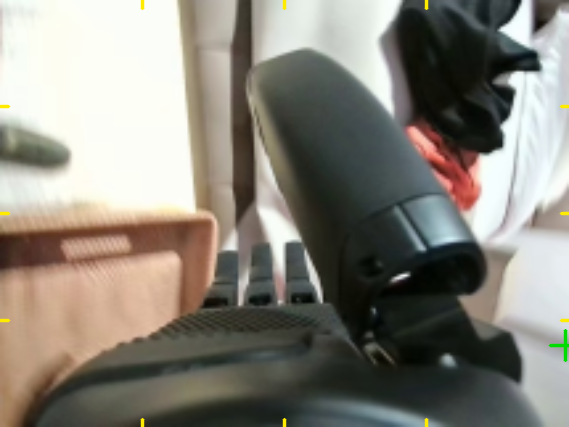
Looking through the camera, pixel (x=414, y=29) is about 35.0 cm away.
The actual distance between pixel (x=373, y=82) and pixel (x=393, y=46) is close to 5.1 cm.
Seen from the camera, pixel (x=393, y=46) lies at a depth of 35.4 cm.
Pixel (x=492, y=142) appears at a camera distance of 38.9 cm.
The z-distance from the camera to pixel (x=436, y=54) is 36.2 cm.
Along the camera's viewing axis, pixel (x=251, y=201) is 44.0 cm out.
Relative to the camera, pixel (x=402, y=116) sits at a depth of 38.5 cm.
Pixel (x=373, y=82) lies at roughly 35.9 cm from the camera.
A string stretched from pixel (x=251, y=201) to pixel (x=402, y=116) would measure 25.5 cm.
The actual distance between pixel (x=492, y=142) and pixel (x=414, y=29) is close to 19.2 cm.
